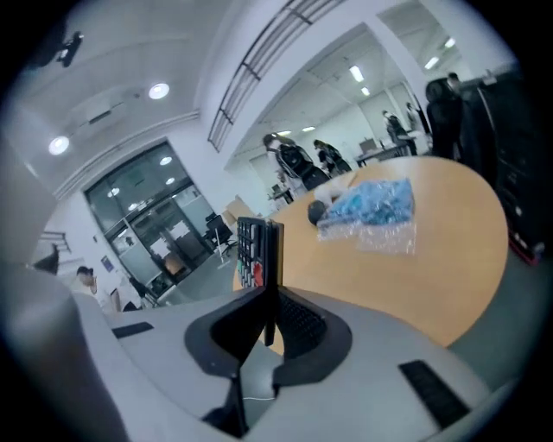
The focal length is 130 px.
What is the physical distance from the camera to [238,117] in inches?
101.67

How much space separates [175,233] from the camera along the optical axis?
3.390 m

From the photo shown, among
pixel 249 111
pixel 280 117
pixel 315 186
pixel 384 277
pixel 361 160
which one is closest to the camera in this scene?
pixel 384 277

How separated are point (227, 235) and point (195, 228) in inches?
56.65

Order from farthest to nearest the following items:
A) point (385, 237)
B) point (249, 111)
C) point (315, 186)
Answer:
point (249, 111) → point (315, 186) → point (385, 237)

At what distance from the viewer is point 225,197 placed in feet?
13.828

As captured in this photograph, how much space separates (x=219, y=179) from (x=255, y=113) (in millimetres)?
2521

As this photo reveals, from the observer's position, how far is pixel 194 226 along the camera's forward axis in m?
3.733

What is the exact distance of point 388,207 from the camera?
0.243 meters

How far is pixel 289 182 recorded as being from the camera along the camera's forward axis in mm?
1528

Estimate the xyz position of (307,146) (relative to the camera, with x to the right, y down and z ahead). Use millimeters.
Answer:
(1487, -3555, 5532)

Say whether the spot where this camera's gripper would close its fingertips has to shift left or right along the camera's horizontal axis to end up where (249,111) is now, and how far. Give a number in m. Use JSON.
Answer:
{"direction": "left", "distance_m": 0.565}

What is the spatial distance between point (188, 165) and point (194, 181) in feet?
1.970

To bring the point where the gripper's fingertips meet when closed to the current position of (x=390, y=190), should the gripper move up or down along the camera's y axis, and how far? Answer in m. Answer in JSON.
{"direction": "up", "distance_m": 0.135}

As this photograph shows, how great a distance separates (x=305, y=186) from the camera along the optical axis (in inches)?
55.24

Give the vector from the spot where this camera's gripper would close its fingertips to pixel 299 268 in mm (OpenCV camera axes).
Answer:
(69, 68, 217)

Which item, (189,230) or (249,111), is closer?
(249,111)

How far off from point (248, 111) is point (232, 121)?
2.781ft

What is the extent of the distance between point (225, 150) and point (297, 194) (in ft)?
11.195

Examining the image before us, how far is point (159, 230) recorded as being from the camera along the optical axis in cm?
310.8

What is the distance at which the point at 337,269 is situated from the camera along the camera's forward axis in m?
0.251

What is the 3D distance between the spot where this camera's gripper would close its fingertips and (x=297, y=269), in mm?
238

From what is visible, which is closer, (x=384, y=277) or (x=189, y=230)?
(x=384, y=277)

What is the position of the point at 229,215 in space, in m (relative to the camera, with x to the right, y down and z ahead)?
(-1.516, -0.217, 4.159)

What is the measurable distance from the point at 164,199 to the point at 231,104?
3307 millimetres

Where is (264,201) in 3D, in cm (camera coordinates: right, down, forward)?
(-41.7, -80.3, 507.0)
